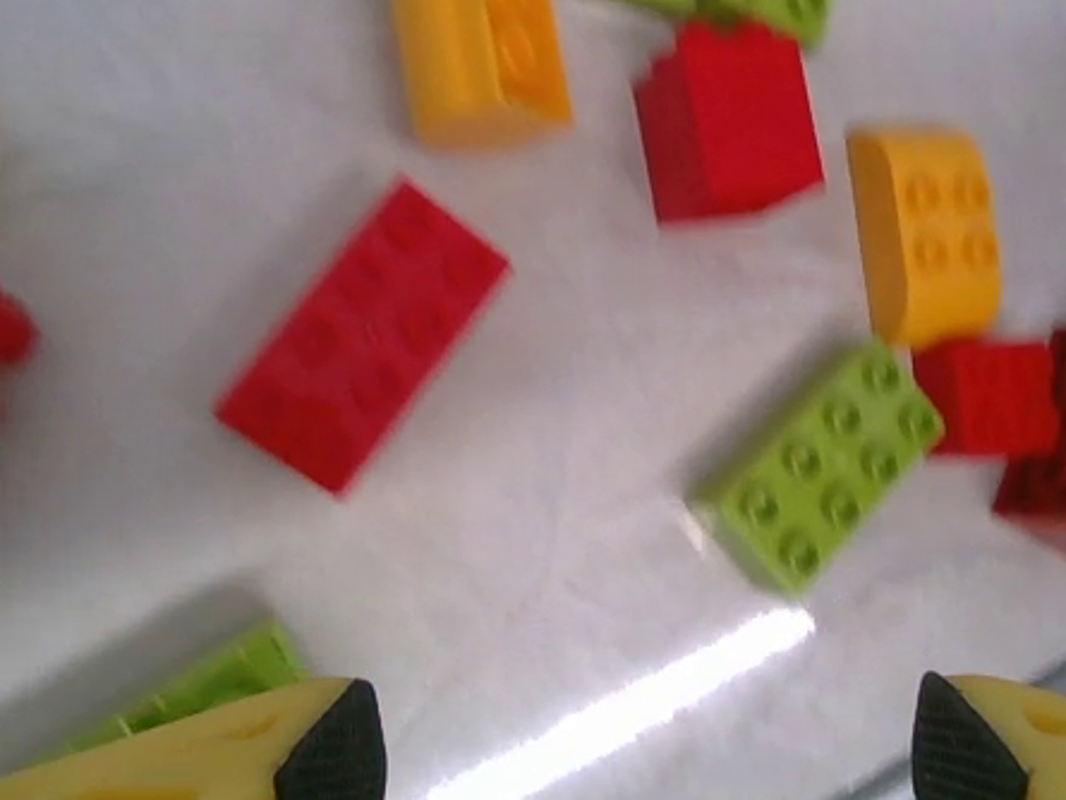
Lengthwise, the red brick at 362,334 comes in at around 6 centimetres.
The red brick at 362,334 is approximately 3 centimetres in width.
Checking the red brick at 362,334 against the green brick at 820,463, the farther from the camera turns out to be the green brick.
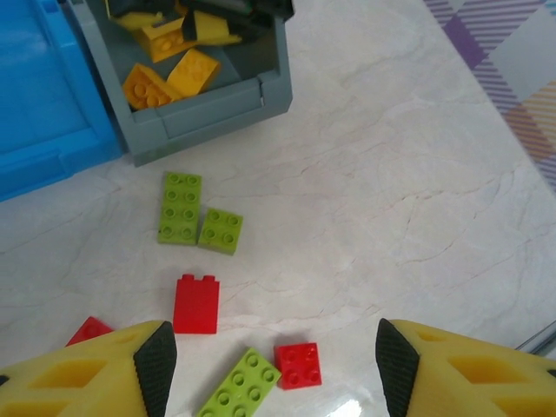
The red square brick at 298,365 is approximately 3 centimetres in width.
